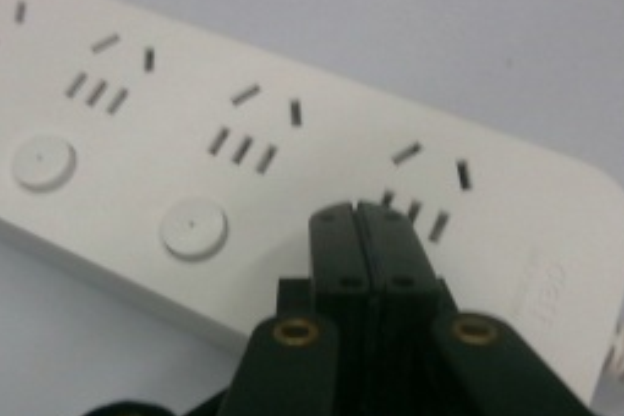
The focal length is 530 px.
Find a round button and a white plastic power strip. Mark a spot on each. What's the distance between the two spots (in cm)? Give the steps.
Round button: at (194, 228), depth ≈ 11.6 cm
White plastic power strip: at (150, 145), depth ≈ 12.6 cm
Offset in the image plane ≈ 2.4 cm
Depth offset = 12.6 - 11.6 = 1.0 cm
Straight-line distance = √(offset in the image plane² + depth offset²) = √(2.4² + 1.0²) = 2.6 cm
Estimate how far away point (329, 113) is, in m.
0.127
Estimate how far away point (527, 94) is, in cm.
16.2
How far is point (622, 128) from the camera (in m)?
0.156
